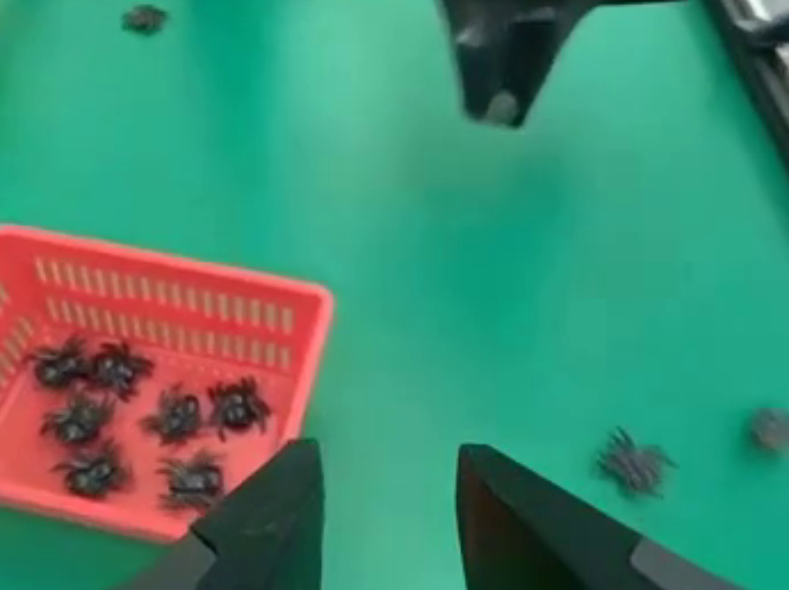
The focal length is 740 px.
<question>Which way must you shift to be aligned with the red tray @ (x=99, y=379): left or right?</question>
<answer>left</answer>
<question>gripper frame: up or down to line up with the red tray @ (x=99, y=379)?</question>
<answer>Down.</answer>
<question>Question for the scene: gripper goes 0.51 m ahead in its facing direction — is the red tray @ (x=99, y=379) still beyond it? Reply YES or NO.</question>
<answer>NO.</answer>
